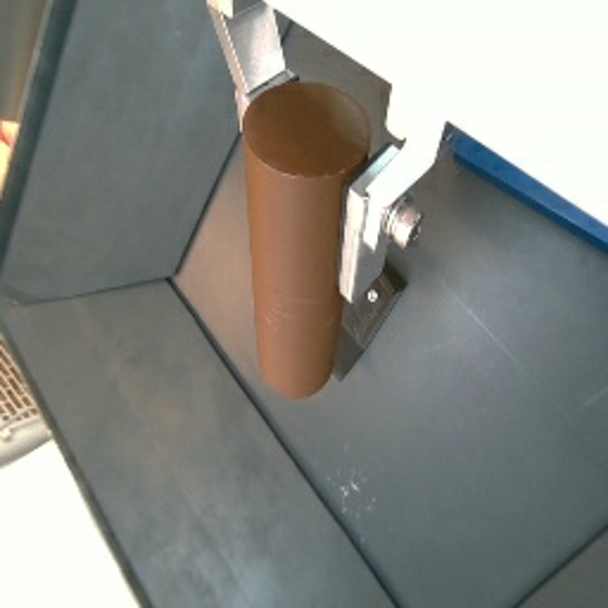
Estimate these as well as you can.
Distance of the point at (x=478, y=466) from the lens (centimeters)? 39.4 cm
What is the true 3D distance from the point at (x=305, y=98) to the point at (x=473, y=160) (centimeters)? 26.3 cm
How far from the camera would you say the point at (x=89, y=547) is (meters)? 0.478 m
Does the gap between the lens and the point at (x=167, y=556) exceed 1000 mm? Nope
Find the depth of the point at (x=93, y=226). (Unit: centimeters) 50.4 cm
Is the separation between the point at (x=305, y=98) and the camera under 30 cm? Yep
